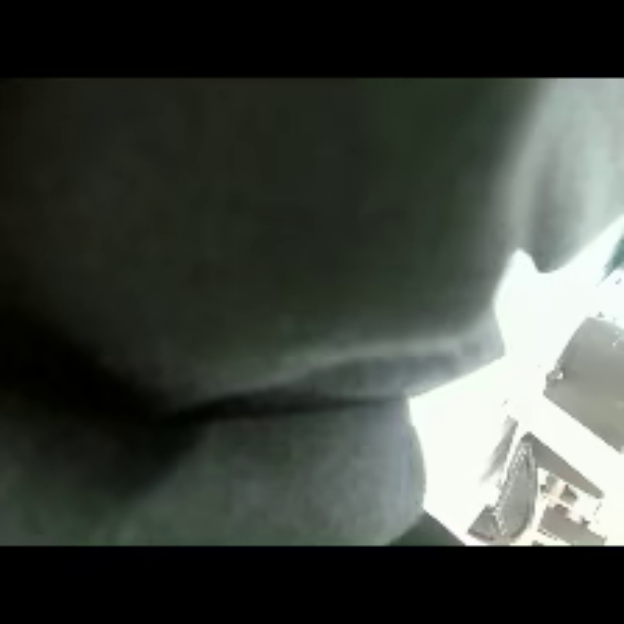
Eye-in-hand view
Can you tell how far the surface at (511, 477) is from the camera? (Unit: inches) 24.5in or so.
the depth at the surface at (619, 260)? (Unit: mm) Somewhere near 612mm.
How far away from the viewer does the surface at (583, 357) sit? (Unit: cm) 58.5cm, roughly.
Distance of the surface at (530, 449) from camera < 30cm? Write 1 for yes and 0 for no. 0
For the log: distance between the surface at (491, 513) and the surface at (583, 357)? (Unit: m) 0.167m
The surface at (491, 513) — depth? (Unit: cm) Around 62.2cm.
